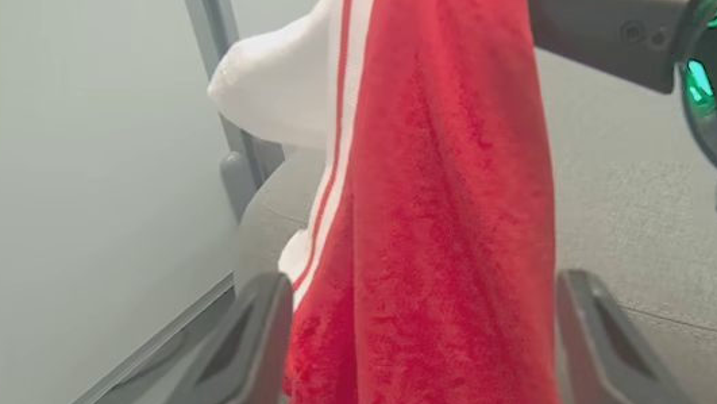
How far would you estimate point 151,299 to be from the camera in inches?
33.82

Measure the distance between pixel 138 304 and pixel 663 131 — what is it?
0.64 m

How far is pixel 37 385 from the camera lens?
0.75 metres

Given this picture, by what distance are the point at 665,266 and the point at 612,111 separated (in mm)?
196

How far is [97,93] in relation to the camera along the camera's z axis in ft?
2.46

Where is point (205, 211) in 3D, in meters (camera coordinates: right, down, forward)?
(-0.199, 0.013, 0.905)

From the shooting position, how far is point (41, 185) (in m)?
0.72

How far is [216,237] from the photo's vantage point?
0.93 metres

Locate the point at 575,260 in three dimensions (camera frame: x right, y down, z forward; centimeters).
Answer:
(14.7, 3.9, 43.0)

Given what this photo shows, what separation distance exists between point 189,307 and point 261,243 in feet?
1.22

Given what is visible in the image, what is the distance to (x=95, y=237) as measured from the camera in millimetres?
777

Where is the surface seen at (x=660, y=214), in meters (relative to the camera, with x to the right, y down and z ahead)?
(0.208, 0.008, 0.433)

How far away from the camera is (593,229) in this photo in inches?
17.36

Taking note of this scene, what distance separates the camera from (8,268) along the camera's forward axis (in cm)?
70.2

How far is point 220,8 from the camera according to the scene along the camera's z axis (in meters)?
0.87
